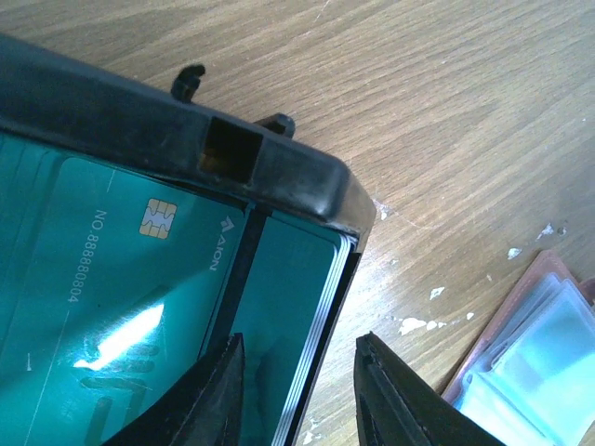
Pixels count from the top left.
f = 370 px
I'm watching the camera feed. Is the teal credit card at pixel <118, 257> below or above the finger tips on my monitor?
above
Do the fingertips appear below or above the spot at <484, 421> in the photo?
above
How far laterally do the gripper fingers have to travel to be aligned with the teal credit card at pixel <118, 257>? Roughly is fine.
5 cm left
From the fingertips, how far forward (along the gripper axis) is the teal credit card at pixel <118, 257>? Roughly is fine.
about 2 cm
